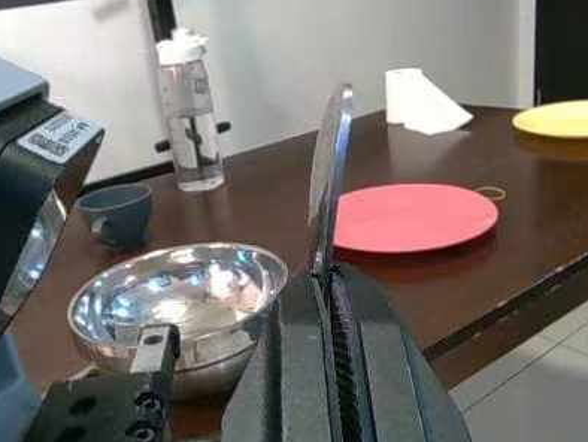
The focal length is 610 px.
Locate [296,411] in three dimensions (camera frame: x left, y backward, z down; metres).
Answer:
(0.000, -0.073, 0.023)

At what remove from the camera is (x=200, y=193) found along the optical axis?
2.850 ft

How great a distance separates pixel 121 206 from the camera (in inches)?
27.11

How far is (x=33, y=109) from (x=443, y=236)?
54.2 cm

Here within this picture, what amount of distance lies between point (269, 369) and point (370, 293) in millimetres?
23

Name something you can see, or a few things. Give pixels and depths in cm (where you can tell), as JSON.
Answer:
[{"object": "water bottle", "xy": [193, 114]}, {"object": "paper roll", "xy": [418, 99], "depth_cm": 104.0}, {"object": "dark cup", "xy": [115, 215], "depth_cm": 67.9}]

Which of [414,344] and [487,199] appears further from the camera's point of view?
[487,199]

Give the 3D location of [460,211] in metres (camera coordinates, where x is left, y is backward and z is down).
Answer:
(-0.183, -0.675, -0.011)

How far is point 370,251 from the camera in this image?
0.61m

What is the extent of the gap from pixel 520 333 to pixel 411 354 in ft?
1.53

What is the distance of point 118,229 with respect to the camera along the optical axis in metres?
0.68

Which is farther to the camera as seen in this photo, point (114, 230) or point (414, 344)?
point (114, 230)

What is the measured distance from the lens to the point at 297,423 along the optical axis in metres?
0.07

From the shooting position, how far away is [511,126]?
3.153ft

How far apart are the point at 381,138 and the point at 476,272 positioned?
467 millimetres

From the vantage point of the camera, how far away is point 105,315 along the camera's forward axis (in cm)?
47.4

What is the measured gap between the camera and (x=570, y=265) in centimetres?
56.0
